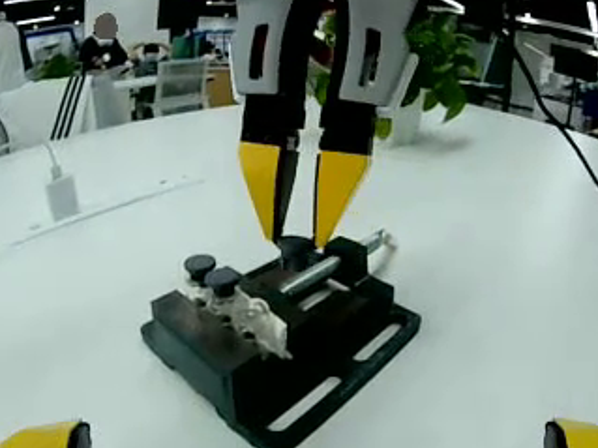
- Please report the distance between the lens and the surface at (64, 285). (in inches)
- 11.9 in.
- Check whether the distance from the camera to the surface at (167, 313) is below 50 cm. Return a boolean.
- True
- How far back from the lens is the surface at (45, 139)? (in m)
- 0.919 m.
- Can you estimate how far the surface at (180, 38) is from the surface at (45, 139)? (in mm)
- 3145 mm.
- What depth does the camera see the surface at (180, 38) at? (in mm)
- 3563 mm.
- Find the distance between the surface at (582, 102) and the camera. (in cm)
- 399.8 cm.
